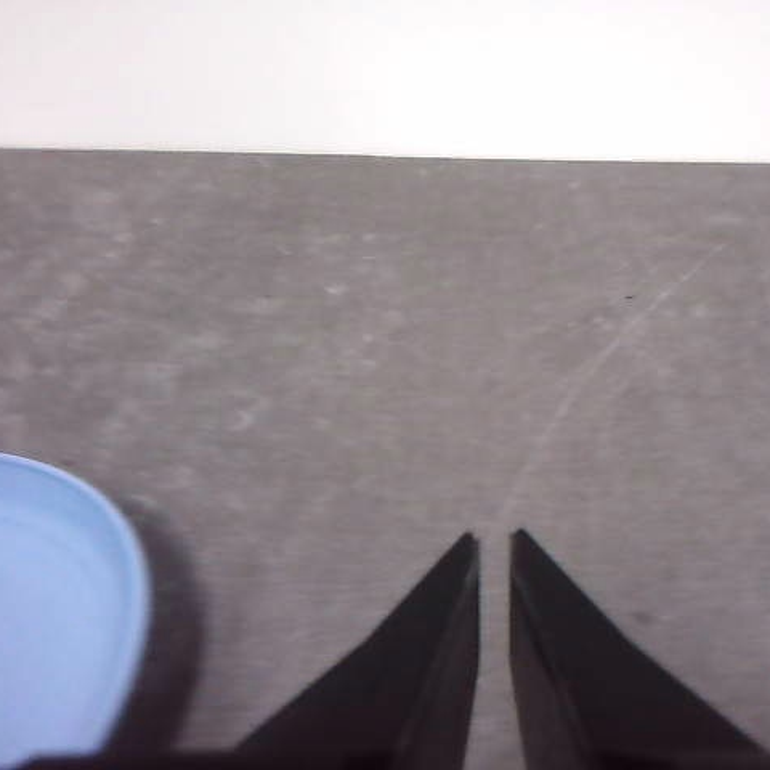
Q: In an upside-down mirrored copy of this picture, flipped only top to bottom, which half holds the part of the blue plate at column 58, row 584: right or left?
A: left
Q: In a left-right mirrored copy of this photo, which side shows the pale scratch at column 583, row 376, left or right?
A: left
